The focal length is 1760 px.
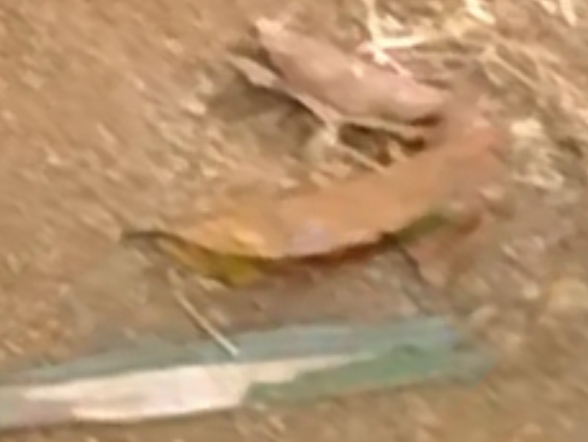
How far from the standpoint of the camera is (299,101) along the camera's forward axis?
577 millimetres

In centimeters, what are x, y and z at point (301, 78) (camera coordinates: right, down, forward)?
(0.2, -4.6, 57.8)

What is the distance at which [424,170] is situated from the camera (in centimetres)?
55.6

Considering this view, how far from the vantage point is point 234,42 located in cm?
58.8

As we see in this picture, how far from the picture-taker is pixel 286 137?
0.577 m

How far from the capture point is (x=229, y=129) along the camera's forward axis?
580 mm

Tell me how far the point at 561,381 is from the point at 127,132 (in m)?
0.161

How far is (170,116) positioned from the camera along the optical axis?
583 millimetres

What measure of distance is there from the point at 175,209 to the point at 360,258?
0.062 metres

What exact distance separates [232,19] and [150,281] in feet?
0.313

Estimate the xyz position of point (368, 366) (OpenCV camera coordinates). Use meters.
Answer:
(0.023, 0.046, 0.556)

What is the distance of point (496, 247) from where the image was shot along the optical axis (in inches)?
22.64

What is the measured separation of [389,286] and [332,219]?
1.37 inches

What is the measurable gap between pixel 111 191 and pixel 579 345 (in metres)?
0.158

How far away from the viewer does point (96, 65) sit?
58.7 centimetres

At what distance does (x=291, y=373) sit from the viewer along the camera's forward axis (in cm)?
55.3

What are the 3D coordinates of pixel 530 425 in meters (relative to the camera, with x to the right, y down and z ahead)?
(0.074, 0.064, 0.556)

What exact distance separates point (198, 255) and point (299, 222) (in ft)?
0.120
